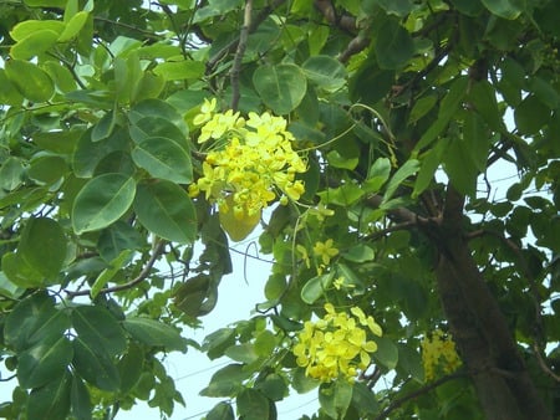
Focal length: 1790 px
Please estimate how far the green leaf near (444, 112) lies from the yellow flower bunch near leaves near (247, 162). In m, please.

0.79 m

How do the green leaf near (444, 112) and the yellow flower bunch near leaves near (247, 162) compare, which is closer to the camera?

the yellow flower bunch near leaves

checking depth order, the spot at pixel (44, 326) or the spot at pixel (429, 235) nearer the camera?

the spot at pixel (44, 326)

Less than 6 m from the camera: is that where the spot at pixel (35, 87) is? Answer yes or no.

yes

